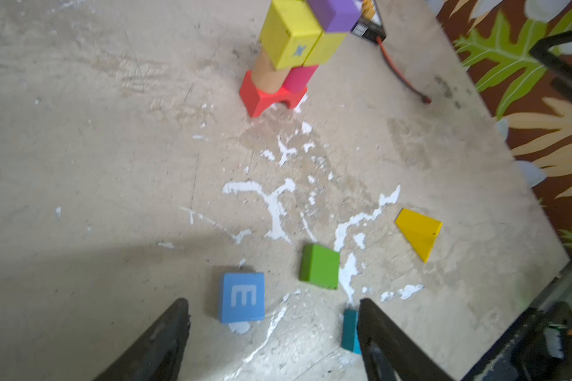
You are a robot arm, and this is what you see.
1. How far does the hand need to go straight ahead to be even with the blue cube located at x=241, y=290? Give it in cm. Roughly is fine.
Around 4 cm
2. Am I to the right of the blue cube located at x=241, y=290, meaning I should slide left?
Yes
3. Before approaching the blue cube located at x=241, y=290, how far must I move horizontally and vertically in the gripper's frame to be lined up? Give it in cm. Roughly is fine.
Left by 2 cm, down by 4 cm
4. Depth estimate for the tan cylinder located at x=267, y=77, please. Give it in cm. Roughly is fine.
Around 18 cm
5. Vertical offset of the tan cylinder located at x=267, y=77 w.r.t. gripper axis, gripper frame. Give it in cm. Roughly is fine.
Up by 8 cm
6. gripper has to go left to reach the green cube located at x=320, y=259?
No
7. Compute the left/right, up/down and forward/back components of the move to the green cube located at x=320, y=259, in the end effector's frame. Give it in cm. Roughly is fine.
Right by 4 cm, down by 4 cm, forward by 8 cm
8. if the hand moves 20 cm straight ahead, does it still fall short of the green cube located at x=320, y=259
No
